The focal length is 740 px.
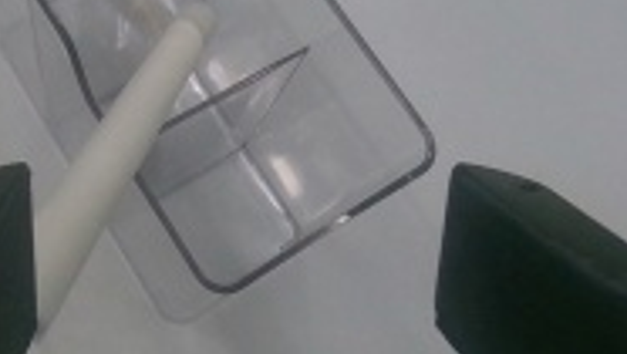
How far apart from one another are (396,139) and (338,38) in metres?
0.028

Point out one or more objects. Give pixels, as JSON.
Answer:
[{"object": "pen", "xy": [119, 146]}]

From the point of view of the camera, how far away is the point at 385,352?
0.267 meters

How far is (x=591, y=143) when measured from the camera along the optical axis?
317mm

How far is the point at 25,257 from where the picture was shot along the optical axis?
0.087 metres

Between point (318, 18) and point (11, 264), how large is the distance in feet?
0.396

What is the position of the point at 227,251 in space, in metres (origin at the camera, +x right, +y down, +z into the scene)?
(-0.031, 0.026, 0.258)

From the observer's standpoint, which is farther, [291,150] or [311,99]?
[291,150]

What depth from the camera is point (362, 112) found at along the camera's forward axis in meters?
0.188

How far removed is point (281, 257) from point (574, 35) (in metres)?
0.208

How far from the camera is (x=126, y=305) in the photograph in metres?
0.242

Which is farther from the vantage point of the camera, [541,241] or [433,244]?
[433,244]

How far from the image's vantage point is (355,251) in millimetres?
273

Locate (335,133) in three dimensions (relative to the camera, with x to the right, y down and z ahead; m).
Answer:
(0.005, -0.012, 0.201)

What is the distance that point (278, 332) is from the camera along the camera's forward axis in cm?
25.6

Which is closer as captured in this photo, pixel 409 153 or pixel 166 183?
pixel 409 153

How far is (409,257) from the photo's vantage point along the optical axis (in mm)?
279

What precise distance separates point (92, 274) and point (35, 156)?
0.047 metres
